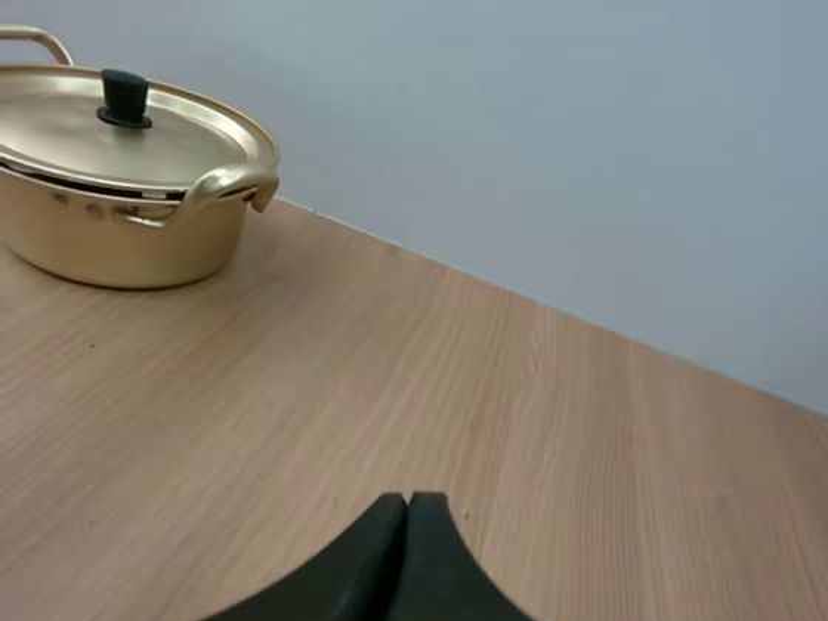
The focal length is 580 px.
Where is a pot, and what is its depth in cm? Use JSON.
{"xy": [119, 221], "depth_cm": 28.6}
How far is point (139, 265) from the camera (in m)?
0.311
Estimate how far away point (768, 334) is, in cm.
46.7
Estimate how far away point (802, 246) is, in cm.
42.3
